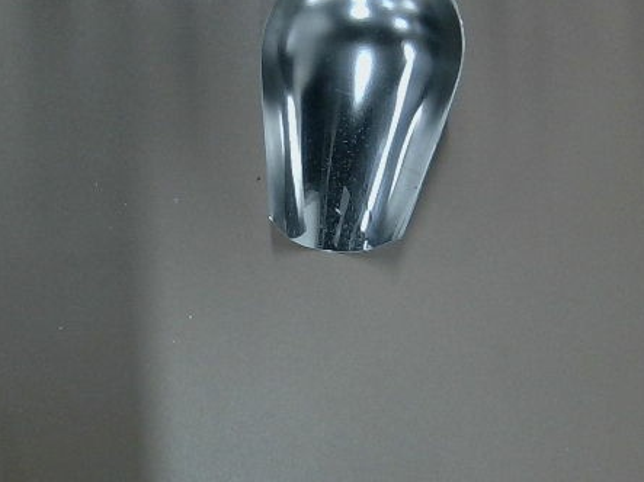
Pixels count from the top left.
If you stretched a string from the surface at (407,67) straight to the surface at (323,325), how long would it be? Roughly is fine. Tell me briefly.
Close to 6 inches.
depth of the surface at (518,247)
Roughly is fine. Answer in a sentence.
I'd say 15 inches.
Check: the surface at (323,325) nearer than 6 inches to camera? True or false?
false
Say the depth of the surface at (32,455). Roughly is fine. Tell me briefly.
14 inches.
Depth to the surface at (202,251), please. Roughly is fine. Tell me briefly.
Looks like 14 inches.
